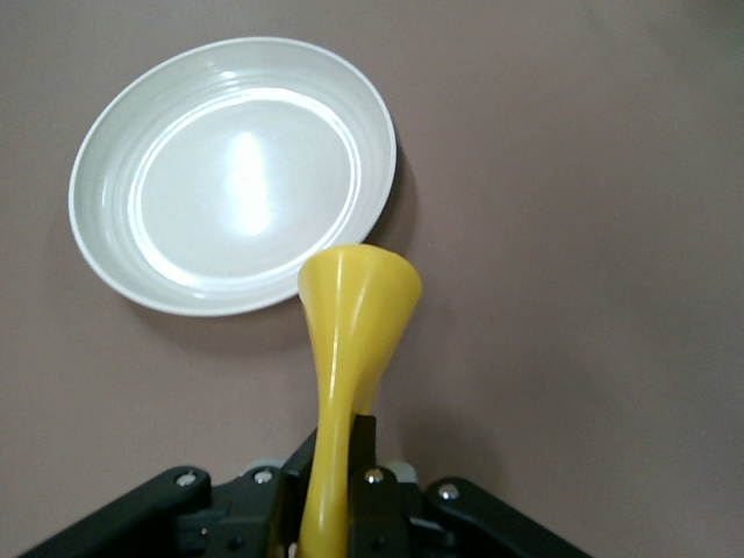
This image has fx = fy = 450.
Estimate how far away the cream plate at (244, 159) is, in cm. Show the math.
True size ≈ 19.8 cm
Edges: (102, 278), (358, 72)
Size in pixels = sqrt((358 - 102)^2 + (278 - 72)^2) = 329 px
Depth = focal length * true size / size in pixels = 450 * 19.8 / 329 = 27.1 cm
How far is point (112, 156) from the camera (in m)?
0.290
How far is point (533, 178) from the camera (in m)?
0.280
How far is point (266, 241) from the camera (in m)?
0.270
